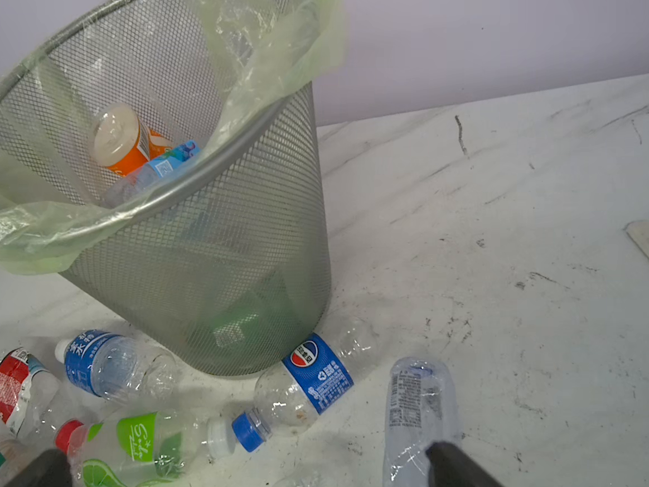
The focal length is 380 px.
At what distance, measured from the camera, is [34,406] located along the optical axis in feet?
1.22

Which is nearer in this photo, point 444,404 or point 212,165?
point 212,165

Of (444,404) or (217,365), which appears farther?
(217,365)

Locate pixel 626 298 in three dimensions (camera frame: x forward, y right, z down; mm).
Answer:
(408, 264, 47)

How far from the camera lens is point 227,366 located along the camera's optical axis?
1.169 ft

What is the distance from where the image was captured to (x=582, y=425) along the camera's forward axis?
353 mm

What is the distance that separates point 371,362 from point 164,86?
33.1 cm

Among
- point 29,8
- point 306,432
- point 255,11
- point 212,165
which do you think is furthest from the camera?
point 29,8

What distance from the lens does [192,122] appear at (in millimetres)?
382

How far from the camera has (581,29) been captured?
0.54m

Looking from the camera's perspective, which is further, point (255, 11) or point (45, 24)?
point (45, 24)

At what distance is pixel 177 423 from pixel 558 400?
1.090 feet

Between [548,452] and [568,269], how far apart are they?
0.549 feet

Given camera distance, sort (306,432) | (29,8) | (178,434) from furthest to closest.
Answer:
(29,8), (306,432), (178,434)

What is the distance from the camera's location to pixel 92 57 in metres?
0.31

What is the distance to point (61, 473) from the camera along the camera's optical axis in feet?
0.26

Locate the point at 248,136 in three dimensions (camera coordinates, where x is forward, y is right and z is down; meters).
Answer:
(0.173, -0.036, -0.047)

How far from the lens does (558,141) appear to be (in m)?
0.52

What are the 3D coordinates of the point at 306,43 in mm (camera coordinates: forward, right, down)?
(195, -11, -95)

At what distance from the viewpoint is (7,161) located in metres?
0.24

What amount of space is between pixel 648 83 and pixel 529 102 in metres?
0.12

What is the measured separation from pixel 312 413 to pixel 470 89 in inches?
18.68

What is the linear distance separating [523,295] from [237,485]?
0.33 metres
